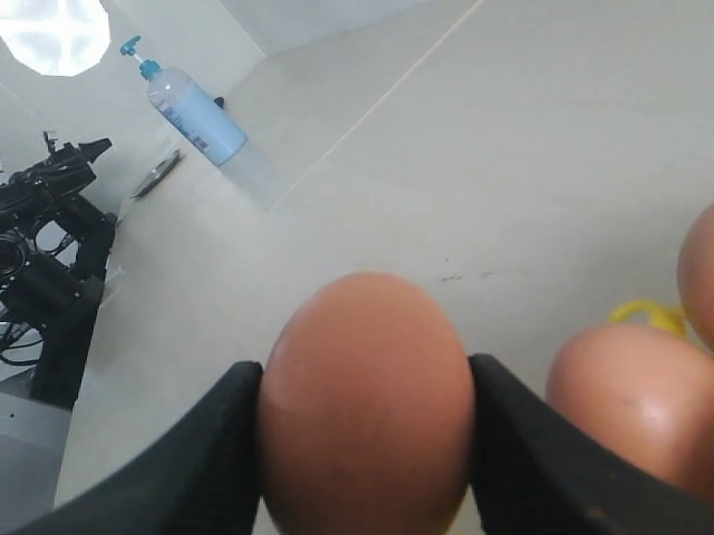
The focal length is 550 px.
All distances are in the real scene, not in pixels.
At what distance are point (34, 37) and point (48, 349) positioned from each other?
1228 millimetres

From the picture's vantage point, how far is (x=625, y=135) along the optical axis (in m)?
0.31

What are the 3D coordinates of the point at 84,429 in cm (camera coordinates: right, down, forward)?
(-26.6, 18.1, 54.6)

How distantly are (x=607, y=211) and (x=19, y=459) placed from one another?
3.763 ft

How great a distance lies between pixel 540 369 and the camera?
234 mm

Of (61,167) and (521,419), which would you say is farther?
(61,167)

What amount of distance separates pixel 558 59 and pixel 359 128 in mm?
256

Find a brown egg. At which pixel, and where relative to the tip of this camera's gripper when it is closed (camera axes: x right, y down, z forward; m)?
[367, 418], offset (0.000, -0.007, -0.034)

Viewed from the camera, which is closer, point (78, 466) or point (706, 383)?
point (706, 383)

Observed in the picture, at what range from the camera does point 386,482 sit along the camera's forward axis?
0.09 metres

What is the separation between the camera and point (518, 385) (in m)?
0.10

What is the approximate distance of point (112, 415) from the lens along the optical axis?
1.726 ft

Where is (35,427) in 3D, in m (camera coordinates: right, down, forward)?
(-0.614, 0.349, 1.066)

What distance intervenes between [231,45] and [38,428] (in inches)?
52.97

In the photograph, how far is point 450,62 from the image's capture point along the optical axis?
586 millimetres

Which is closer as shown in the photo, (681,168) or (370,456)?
(370,456)

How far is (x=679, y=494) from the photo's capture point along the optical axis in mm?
67

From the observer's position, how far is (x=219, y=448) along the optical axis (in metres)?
0.09
